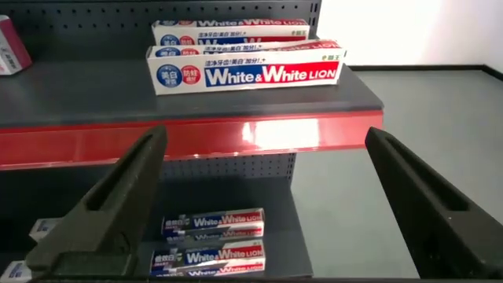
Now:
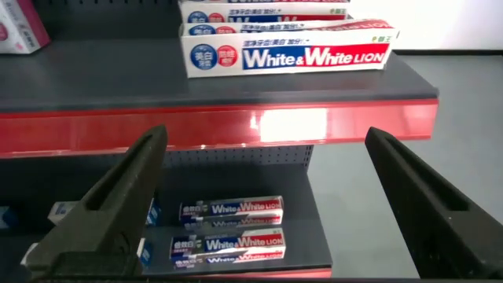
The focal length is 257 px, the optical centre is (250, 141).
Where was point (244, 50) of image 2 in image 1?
[206, 69]
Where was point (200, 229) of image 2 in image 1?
[182, 242]
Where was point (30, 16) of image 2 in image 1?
[12, 41]
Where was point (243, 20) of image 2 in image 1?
[211, 41]
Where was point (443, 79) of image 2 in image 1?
[427, 92]
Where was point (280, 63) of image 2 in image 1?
[240, 80]
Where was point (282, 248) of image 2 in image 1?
[262, 259]
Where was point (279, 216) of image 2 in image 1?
[260, 228]
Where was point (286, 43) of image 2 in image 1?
[244, 62]
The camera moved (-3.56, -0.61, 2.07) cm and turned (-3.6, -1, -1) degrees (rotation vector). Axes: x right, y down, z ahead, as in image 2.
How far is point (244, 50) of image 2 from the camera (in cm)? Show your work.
In image 1: (206, 69)
Lens distortion: small
Corrected for the turn = (206, 69) rotated by (3.6, 1, 1) degrees = (211, 51)
Parallax in x = 211 - 244 = -33 px
Pixels from centre = 211 - 250 = -39 px
Depth = (focal length * move right - pixels from centre * move ahead) / parallax = (257 * (-3.56) - (-39) * 2.07) / (-33) = (-914.92 - (-80.73)) / (-33) = -834.19 / (-33) = 25.3 cm
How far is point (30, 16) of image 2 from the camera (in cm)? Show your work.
In image 1: (12, 41)
Lens distortion: small
Corrected for the turn = (12, 41) rotated by (3.6, 1, 1) degrees = (16, 20)
Parallax in x = 16 - 30 = -14 px
Pixels from centre = 16 - 250 = -234 px
Depth = (focal length * move right - pixels from centre * move ahead) / parallax = (257 * (-3.56) - (-234) * 2.07) / (-14) = (-914.92 - (-484.38)) / (-14) = -430.54 / (-14) = 30.8 cm
